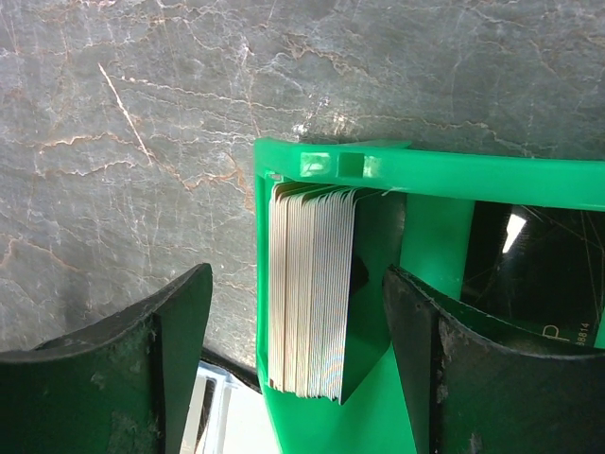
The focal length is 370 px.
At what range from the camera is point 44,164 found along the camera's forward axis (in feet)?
0.868

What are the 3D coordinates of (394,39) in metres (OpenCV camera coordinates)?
(0.040, -0.081, 0.158)

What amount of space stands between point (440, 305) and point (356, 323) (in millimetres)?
53

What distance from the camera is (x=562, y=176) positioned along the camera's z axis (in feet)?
0.271

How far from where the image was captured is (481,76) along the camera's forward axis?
0.490ft

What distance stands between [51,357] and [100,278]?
23.5 cm

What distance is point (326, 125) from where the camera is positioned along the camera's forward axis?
0.179 metres

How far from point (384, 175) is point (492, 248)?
9.1 centimetres

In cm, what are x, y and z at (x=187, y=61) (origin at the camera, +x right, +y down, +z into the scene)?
(-6.1, -9.0, 20.0)

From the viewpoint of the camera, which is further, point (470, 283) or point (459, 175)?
point (470, 283)

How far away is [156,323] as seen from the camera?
92mm

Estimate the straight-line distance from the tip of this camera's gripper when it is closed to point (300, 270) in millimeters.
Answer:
13

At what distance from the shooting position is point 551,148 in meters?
0.146

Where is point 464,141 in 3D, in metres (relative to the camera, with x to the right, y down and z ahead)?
(0.070, -0.037, 0.158)

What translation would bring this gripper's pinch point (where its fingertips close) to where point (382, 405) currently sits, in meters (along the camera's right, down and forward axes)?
(0.037, 0.058, 0.009)

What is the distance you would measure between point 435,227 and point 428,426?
93 millimetres

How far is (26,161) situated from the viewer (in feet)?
0.890

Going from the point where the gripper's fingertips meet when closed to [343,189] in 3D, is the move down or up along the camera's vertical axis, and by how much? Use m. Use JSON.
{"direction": "up", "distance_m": 0.031}

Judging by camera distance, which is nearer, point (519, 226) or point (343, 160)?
point (343, 160)

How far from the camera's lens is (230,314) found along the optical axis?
23.2 cm

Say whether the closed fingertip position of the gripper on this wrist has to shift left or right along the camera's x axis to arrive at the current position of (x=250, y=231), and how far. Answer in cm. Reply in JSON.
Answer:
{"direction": "left", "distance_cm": 2.6}

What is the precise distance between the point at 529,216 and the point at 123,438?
0.160 m

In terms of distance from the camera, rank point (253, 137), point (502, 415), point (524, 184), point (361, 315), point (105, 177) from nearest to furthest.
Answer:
point (502, 415)
point (524, 184)
point (361, 315)
point (253, 137)
point (105, 177)

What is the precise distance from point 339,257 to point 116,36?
0.190 metres

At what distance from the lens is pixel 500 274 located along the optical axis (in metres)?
0.162

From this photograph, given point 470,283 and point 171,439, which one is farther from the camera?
point 470,283

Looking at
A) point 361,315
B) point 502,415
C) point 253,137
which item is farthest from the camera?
point 253,137
